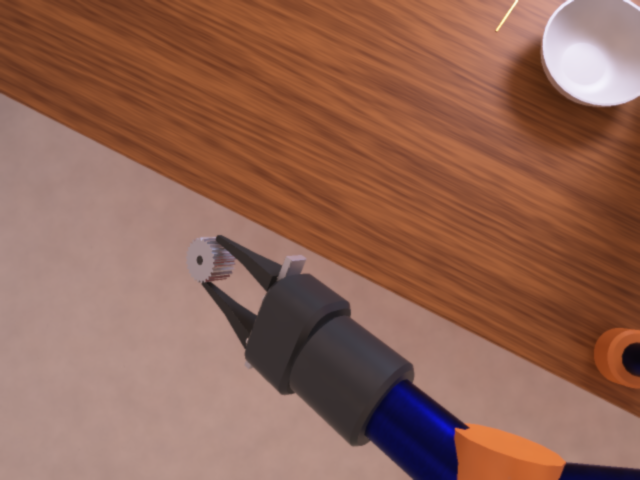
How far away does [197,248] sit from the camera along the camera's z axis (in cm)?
34.8

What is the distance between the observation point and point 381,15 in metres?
0.624

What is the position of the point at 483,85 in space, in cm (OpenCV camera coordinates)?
(22.3, -21.1, 61.4)

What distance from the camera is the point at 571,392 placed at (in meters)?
1.201

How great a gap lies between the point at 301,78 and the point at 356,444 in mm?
494

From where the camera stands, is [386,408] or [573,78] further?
[573,78]

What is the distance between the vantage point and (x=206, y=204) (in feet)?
4.095

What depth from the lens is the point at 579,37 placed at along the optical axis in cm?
61.8

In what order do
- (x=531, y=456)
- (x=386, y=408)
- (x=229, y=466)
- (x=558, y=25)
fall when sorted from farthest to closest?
(x=229, y=466) > (x=558, y=25) > (x=386, y=408) > (x=531, y=456)

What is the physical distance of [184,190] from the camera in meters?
1.252

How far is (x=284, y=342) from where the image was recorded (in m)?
0.276

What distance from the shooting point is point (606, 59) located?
61.5 centimetres

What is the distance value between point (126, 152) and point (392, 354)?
48.8cm

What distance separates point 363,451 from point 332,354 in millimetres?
1050

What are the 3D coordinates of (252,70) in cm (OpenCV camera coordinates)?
(-9.2, -23.1, 61.4)

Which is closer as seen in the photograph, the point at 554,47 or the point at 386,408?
the point at 386,408

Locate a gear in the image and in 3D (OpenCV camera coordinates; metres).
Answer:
(209, 260), at (-0.084, 0.015, 0.340)

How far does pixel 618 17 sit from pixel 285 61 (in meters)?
0.448
